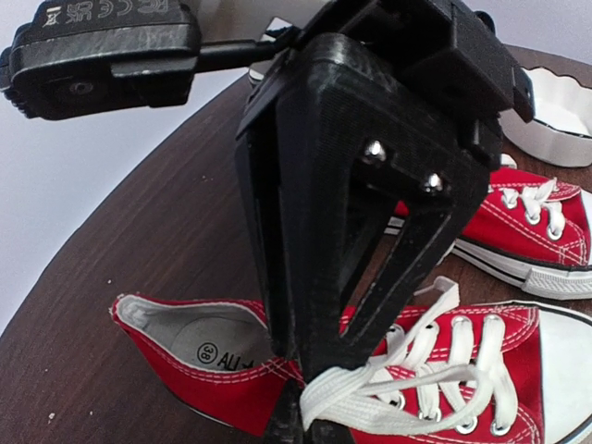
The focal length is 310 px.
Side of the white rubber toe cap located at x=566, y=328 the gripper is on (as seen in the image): left
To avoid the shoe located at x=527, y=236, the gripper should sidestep left.
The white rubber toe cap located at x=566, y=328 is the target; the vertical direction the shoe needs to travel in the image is down.
